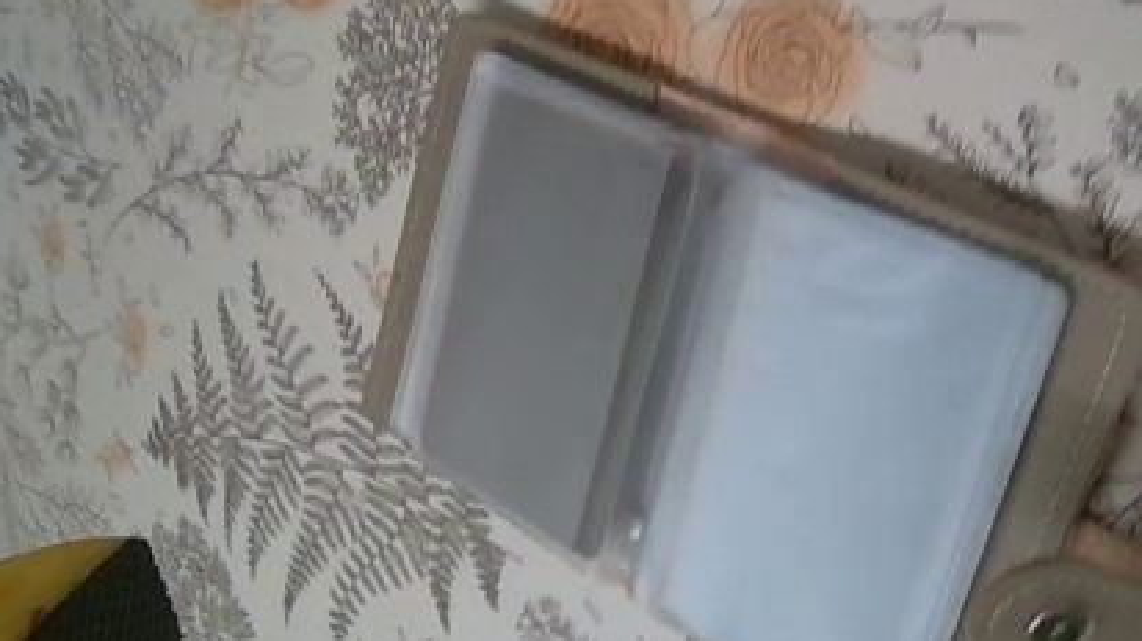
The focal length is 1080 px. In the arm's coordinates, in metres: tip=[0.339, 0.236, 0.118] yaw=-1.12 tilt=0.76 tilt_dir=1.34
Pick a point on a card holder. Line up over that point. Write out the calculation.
Card holder: pixel (745, 393)
Going straight down, the gripper lands at: (1033, 396)
Gap right in the image ≈ -0.053 m
Gap up in the image ≈ -0.004 m
Image right, in the arm's axes = (cos(yaw), sin(yaw)) = (cos(-1.12), sin(-1.12)) = (0.436, -0.900)
Image up, in the arm's axes = (-sin(yaw), cos(yaw)) = (0.900, 0.436)
Move = gap right × image right + gap up × image up = -0.053 × (0.436, -0.900) + (-0.004) × (0.900, 0.436) = (-0.027, 0.046) m
New position = tip + move = (0.339, 0.236) + (-0.027, 0.046) = (0.312, 0.282) m
Distance to move = √((-0.027)² + 0.046²) = 0.053 m
Lined up before moving (within 0.02 m)? 0.053 ≥ 0.02, so no
